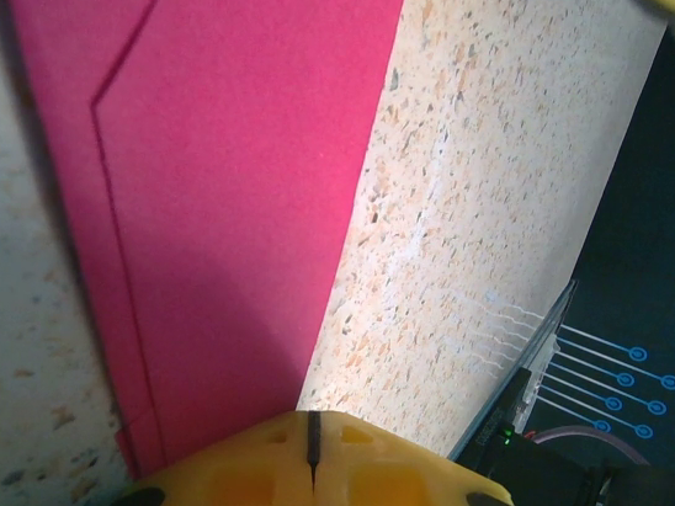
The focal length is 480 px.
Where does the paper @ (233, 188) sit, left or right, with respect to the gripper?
left

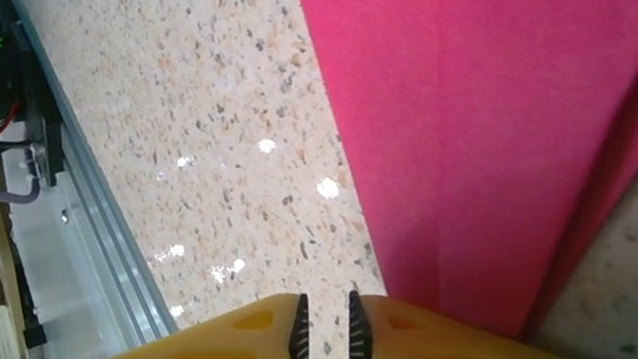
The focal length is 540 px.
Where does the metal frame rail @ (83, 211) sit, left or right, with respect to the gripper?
left

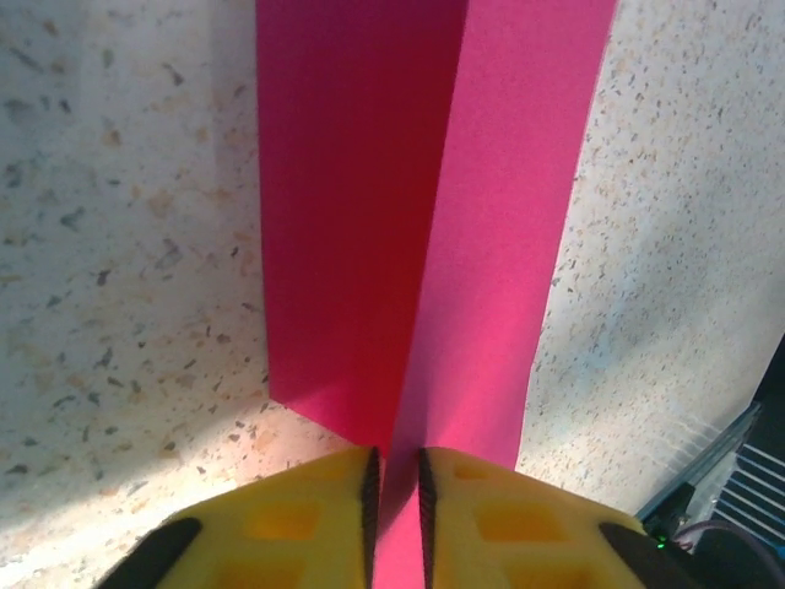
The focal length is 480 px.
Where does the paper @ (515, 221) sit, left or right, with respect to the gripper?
right

